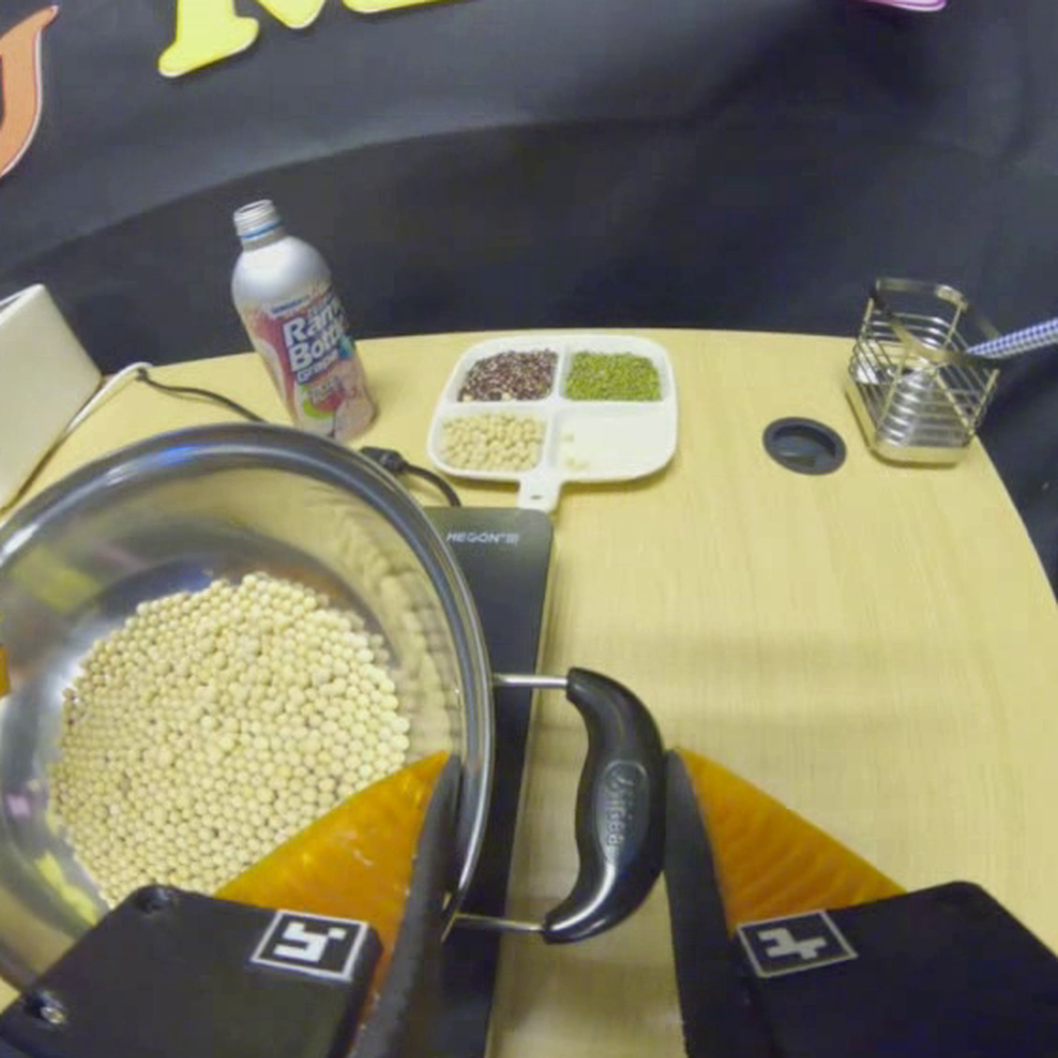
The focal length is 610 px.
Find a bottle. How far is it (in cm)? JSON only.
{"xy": [289, 302], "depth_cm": 31.2}
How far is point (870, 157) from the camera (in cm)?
35.1
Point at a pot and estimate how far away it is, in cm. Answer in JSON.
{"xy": [221, 500], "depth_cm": 22.0}
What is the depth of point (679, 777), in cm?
12.5
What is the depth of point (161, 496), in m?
0.22
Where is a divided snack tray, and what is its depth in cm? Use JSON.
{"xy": [608, 434], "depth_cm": 35.9}
